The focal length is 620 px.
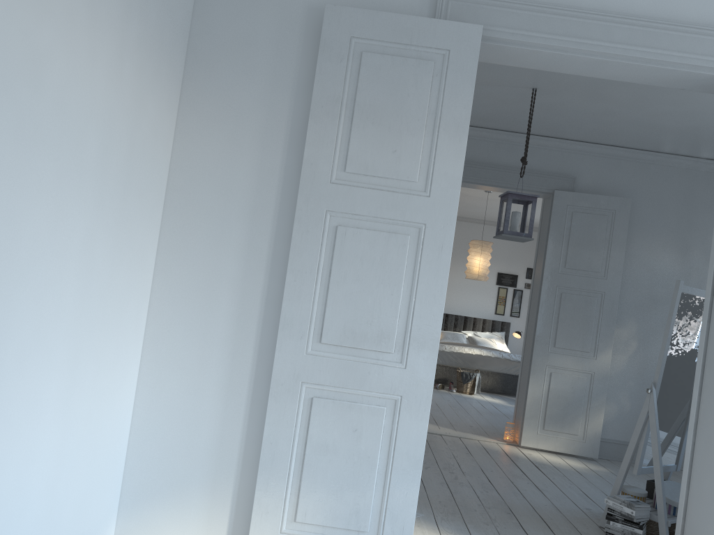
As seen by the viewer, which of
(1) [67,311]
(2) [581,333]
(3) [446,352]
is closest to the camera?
(1) [67,311]

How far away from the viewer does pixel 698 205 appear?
5667 millimetres

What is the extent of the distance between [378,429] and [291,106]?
1.41 metres

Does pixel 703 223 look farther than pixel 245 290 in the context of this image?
Yes

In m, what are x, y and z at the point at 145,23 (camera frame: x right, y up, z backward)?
(-0.75, 0.90, -2.18)

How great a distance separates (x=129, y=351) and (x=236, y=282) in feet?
1.68

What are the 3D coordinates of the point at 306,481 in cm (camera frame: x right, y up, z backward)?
(-21, -83, -254)

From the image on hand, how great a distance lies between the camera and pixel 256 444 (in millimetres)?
2614

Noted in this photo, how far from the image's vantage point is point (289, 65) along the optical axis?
8.72ft

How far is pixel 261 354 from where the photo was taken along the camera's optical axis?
2.63 meters

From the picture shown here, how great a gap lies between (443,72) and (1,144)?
174 cm

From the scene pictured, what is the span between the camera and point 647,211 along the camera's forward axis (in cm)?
566

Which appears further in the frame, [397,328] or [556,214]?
[556,214]

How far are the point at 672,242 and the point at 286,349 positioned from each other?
4485 millimetres

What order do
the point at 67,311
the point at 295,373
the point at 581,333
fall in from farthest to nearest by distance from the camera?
the point at 581,333 > the point at 295,373 > the point at 67,311

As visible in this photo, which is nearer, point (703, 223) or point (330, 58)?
point (330, 58)

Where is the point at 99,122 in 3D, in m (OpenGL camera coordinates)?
(-0.81, 0.49, -1.94)

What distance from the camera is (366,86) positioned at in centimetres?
258

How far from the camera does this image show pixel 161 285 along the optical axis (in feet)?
8.65

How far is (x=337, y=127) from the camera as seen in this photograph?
2578 mm

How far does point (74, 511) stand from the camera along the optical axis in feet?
7.12

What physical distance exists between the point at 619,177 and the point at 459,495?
3.41m

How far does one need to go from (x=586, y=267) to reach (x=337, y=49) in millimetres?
3733
